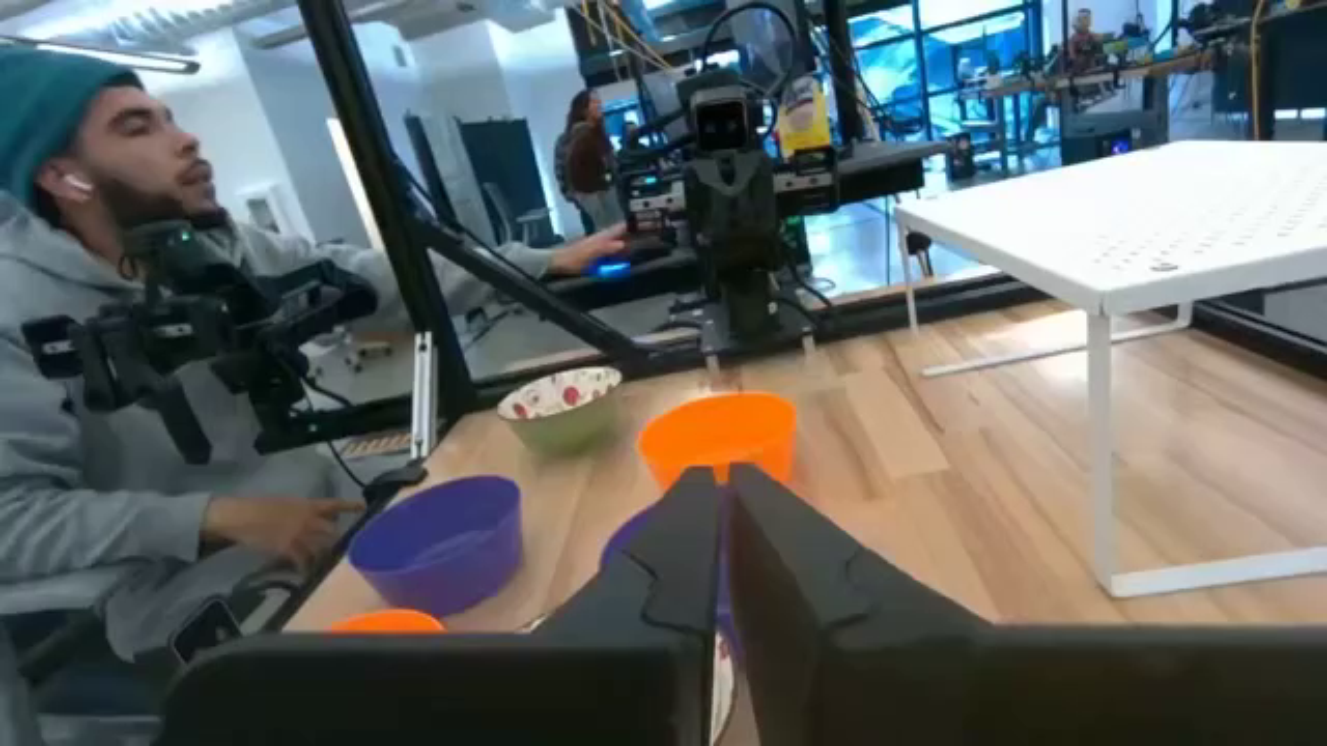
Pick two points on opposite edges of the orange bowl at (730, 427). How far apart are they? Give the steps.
Real size ≈ 11.7 cm
Opposite edges: (639, 443), (794, 435)
Size in pixels = √((794 - 639)² + (443 - 435)²) = 155 px
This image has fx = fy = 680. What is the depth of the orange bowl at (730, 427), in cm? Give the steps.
Depth = focal length · real size / size in pixels = 680 · 11.7 / 155 = 51.3 cm
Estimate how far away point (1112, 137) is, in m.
3.995
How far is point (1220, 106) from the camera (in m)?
3.717
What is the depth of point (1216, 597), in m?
0.305
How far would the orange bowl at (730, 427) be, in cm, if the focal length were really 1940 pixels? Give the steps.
Depth = focal length · real size / size in pixels = 1940 · 11.7 / 155 = 146.4 cm
